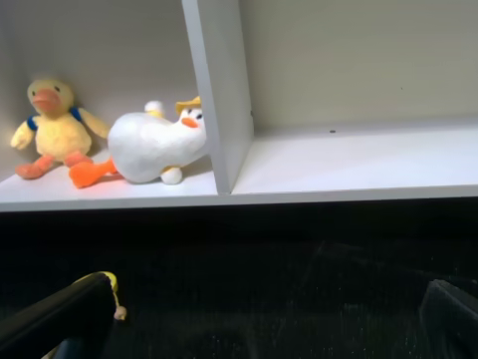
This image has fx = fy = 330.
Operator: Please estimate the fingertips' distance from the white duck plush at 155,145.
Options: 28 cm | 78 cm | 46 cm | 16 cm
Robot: 28 cm
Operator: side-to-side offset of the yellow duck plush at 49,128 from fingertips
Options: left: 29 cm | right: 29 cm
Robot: left: 29 cm
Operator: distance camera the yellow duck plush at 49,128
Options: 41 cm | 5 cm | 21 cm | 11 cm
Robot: 41 cm
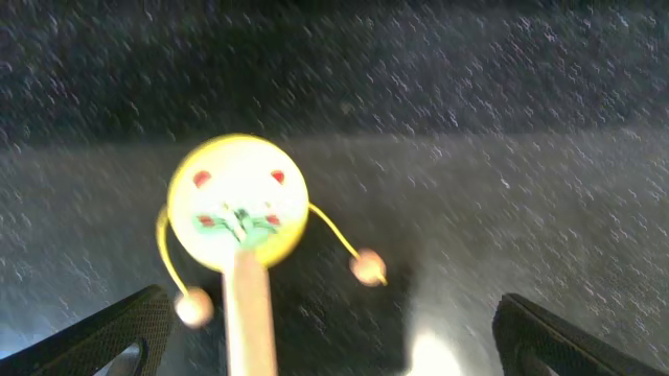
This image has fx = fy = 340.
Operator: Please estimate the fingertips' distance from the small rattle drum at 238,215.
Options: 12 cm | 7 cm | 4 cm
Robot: 4 cm
